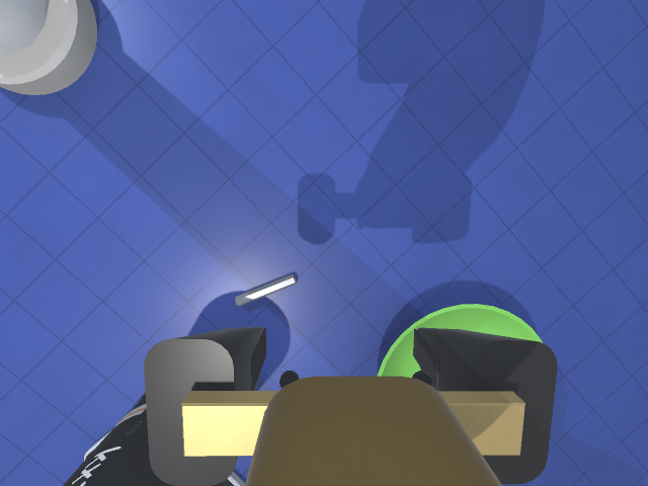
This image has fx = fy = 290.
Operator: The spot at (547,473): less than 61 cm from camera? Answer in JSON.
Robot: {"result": true}
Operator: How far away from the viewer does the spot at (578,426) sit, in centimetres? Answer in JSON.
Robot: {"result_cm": 25.2}
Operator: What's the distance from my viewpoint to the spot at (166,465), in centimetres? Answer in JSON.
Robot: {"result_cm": 8.2}
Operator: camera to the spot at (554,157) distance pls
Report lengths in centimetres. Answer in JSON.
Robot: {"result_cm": 22.4}
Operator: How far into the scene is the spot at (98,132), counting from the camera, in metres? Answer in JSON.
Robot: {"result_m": 0.202}
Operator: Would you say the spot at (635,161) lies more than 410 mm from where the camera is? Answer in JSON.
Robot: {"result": false}
